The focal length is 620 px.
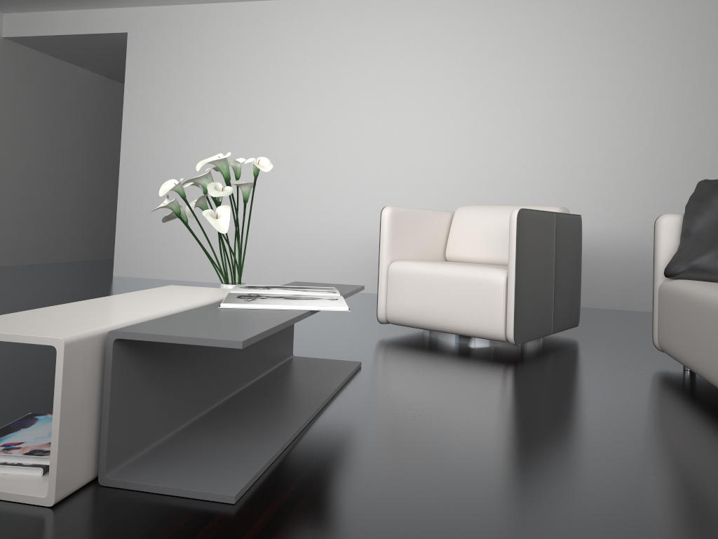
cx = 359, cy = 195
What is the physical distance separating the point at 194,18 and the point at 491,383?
4524mm

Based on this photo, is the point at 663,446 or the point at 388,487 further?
the point at 663,446

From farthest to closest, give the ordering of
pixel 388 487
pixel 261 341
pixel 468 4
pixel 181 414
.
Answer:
pixel 468 4, pixel 261 341, pixel 181 414, pixel 388 487

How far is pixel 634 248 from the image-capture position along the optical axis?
4.63 m

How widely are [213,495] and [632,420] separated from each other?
4.21ft

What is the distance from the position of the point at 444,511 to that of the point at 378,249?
389cm

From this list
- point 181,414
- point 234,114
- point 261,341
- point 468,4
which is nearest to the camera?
point 181,414

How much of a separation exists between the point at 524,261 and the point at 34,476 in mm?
2092

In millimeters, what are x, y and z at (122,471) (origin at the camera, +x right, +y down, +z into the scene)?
(-496, 579, 1293)

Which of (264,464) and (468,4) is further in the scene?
(468,4)

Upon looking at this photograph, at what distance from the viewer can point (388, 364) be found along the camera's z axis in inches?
97.6

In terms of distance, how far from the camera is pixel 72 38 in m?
6.05

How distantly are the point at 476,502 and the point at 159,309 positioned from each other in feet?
2.90

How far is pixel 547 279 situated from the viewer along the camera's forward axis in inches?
118

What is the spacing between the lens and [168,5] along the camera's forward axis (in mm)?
5673

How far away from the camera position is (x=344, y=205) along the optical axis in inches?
204

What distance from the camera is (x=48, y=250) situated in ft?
22.3

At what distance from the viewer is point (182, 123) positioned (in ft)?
18.3

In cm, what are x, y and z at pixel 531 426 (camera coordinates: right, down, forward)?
(49, 66, 176)

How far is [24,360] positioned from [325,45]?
145 inches

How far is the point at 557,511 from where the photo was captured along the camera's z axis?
1230 mm

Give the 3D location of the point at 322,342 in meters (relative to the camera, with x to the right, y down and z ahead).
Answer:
(-0.17, 0.69, 2.88)

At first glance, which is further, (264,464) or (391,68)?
(391,68)
